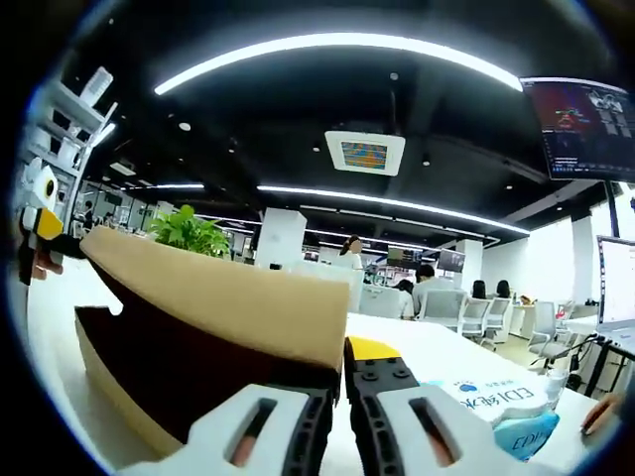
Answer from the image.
**Question:** what is distance between pixel (249, 192) and pixel (407, 174)
(in m)
**Answer:** Around 3.61 metres, point to point.

**Question:** From the camera, how far is pixel (384, 149) in m?
**Answer:** I'd say 2.35 metres.

**Question:** depth of pixel (390, 161)
(in m)
**Answer:** Approximately 2.59 metres.

**Question:** Tell me if pixel (364, 371) is nearer to the camera than 0.1 metres.
**Answer:** Yes.

